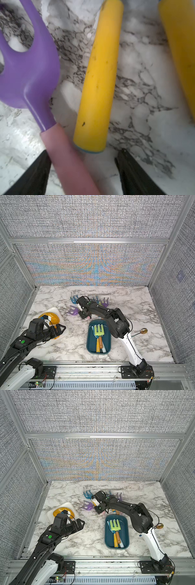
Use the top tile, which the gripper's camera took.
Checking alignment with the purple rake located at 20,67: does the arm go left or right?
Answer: Easy: left.
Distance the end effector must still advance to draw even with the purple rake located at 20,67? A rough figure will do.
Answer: The purple rake located at 20,67 is 2 cm ahead.
